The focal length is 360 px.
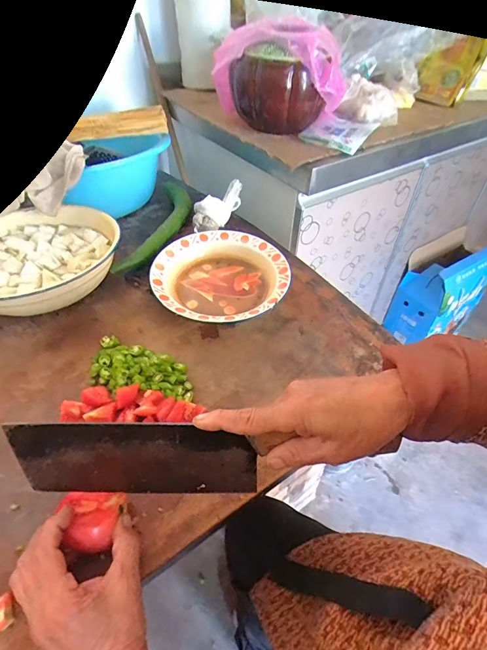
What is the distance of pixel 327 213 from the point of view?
747 millimetres

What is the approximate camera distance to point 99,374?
0.464 m

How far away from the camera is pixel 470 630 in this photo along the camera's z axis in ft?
0.710

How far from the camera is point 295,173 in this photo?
0.619 m

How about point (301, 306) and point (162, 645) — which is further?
point (162, 645)

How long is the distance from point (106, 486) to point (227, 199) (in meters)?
0.538

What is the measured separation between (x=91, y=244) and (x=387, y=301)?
0.932 metres

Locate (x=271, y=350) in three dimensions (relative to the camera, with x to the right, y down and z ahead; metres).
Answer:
(0.040, 0.035, 0.510)

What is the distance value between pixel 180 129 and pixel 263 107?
36.1 cm

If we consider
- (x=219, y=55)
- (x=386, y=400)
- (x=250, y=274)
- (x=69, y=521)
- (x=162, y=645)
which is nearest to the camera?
(x=386, y=400)

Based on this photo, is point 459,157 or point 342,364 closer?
point 342,364

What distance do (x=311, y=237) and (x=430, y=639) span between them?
0.659 meters

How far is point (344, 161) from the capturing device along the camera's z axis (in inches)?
24.59

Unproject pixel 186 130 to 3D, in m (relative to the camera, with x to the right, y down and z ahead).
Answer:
(-0.141, -0.484, 0.911)

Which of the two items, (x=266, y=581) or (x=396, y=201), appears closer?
(x=266, y=581)

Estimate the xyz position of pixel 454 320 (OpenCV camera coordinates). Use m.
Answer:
(0.718, -0.014, 1.241)

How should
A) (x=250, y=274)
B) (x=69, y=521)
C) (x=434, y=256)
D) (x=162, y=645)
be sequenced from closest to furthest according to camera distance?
(x=69, y=521)
(x=250, y=274)
(x=162, y=645)
(x=434, y=256)

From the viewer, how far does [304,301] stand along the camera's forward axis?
0.573 m

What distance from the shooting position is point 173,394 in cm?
45.0

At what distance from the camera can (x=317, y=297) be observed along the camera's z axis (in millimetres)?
581

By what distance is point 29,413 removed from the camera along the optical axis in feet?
1.435

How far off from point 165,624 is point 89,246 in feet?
2.626

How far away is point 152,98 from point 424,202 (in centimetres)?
75.1
